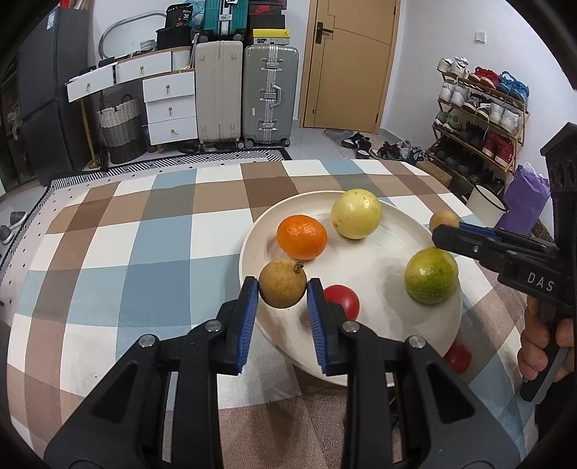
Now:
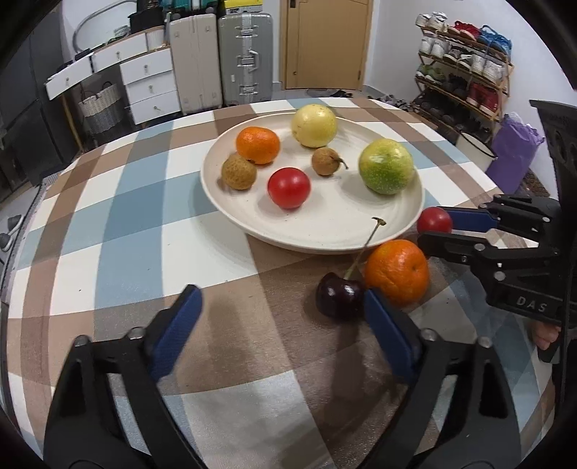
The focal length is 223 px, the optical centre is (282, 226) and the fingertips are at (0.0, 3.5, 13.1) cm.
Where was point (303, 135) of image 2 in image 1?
[347, 228]
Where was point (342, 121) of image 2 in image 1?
[382, 205]
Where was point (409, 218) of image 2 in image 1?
[449, 338]
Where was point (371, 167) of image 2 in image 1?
[421, 283]
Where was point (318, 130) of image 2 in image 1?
[363, 223]
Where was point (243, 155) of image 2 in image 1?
[286, 252]
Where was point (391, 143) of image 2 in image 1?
[443, 255]
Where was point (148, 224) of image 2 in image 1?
[174, 319]
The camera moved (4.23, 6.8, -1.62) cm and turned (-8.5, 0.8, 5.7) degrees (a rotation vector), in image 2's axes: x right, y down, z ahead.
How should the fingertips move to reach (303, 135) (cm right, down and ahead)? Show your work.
In image 1: (347, 228)
Lens distortion: too large to triangulate
Estimated depth: about 25.2 cm
Right of the camera: about 2.5 cm
Down from the camera: about -11.0 cm
Offset = (right, down, depth) - fingertips = (2.5, -11.0, 25.2) - (0.0, 3.5, 13.1) = (2.5, -14.5, 12.1) cm
If I closed now, would that point be between the fingertips? no
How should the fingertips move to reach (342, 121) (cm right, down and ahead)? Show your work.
In image 1: (382, 205)
Lens distortion: too large to triangulate
Estimated depth: about 28.1 cm
Right of the camera: about 8.4 cm
Down from the camera: about -14.8 cm
Offset = (right, down, depth) - fingertips = (8.4, -14.8, 28.1) - (0.0, 3.5, 13.1) = (8.4, -18.3, 15.0) cm
If I closed now, would that point be between the fingertips? no
